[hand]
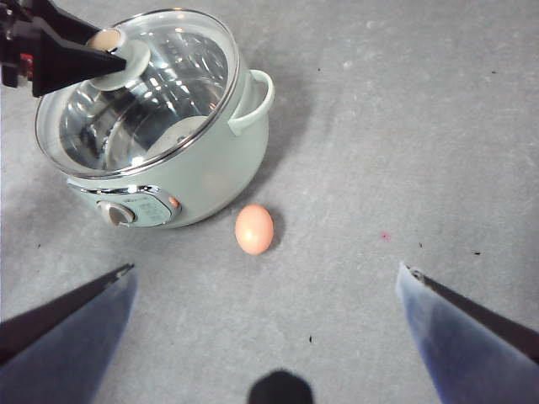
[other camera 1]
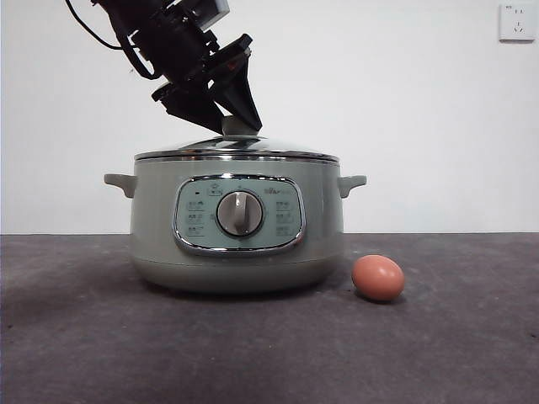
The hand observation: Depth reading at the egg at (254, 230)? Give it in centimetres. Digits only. 40.8
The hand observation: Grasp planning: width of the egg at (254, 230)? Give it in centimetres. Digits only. 4.4
